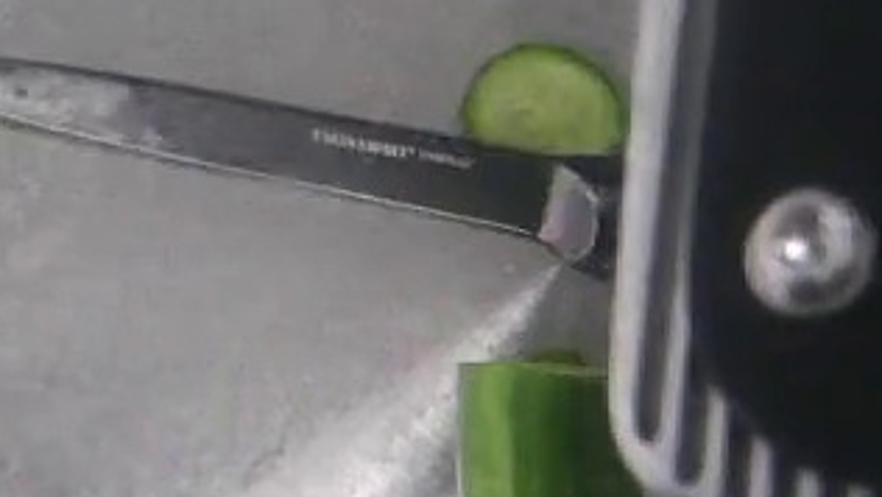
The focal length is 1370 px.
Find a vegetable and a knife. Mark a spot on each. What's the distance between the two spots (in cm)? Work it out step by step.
Vegetable: pixel (540, 96), depth ≈ 21.6 cm
Knife: pixel (559, 205), depth ≈ 21.5 cm
Difference in the image plane ≈ 1.8 cm
Depth difference = 21.6 - 21.5 = 0.1 cm
Total distance = √(difference in the image plane² + depth difference²) = √(1.8² + 0.1²) = 1.8 cm
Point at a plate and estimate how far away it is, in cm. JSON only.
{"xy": [76, 431], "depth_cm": 22.2}
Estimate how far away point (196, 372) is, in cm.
22.1
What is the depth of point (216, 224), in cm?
22.2
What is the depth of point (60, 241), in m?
0.223
